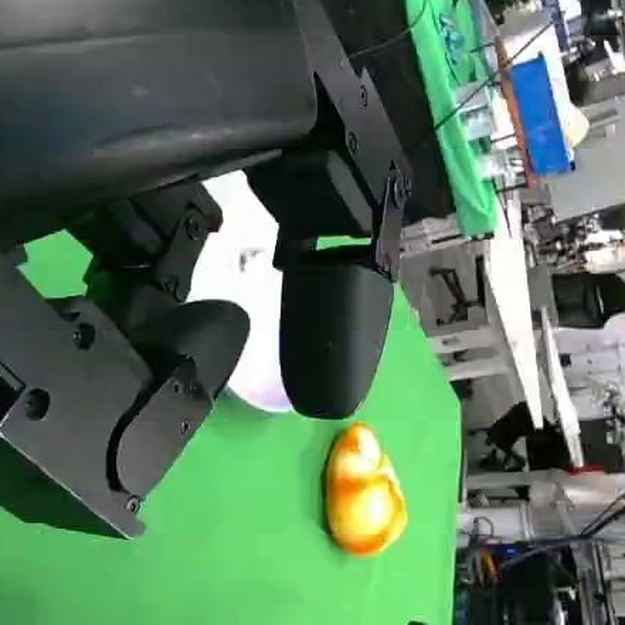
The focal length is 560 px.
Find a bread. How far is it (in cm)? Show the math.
Pixel: (362, 486)
Endpoints: (336, 438), (380, 550)
Span in pixels = √((380 - 336)² + (550 - 438)²) = 120 px
Real span ≈ 9.6 cm
Distance = focal length × real span / span in pixels = 560 × 9.6 / 120 = 44.8 cm
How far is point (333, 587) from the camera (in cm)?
42.7
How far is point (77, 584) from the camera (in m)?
0.238
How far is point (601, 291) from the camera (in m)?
3.211
